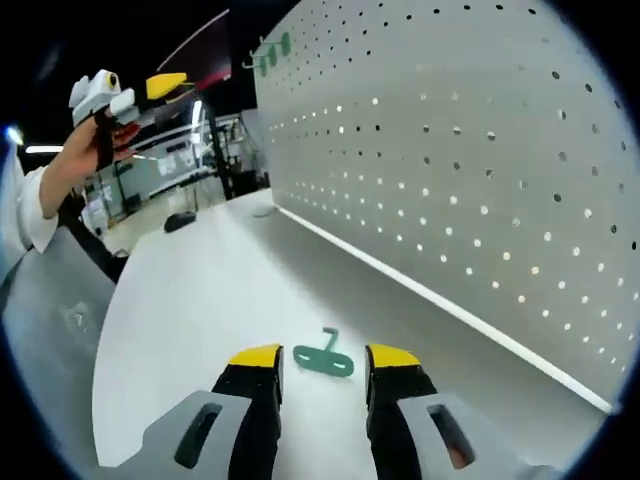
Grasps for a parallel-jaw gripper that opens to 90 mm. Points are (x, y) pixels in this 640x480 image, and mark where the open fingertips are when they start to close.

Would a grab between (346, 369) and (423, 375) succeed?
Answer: No

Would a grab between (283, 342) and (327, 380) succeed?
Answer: No

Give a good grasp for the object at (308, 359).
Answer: [[316, 384], [330, 349]]

